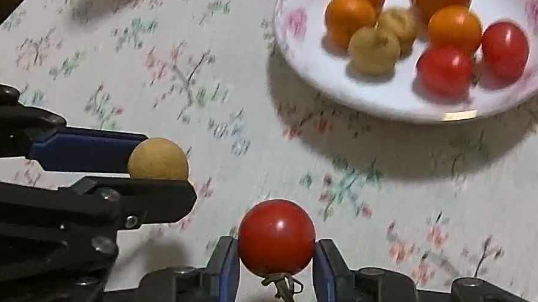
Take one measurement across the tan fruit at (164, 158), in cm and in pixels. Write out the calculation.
True span ≈ 2.4 cm
Opposite edges: (130, 157), (187, 159)
Span in pixels = sqrt((187 - 130)^2 + (159 - 157)^2) = 57 px
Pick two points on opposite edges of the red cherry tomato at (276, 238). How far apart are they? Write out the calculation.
True span ≈ 2.8 cm
Opposite edges: (262, 283), (289, 201)
Span in pixels = sqrt((289 - 262)^2 + (283 - 201)^2) = 86 px
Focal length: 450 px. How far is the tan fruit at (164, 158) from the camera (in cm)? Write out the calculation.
Depth = focal length * true span / span in pixels = 450 * 2.4 / 57 = 18.9 cm
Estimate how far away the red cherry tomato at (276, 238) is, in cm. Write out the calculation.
Depth = focal length * true span / span in pixels = 450 * 2.8 / 86 = 14.7 cm
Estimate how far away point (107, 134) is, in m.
0.18
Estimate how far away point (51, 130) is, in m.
0.16
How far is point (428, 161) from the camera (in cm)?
22.9
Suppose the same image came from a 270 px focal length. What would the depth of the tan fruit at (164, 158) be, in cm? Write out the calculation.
Depth = focal length * true span / span in pixels = 270 * 2.4 / 57 = 11.4 cm
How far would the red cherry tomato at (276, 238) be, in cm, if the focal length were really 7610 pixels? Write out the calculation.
Depth = focal length * true span / span in pixels = 7610 * 2.8 / 86 = 247.8 cm
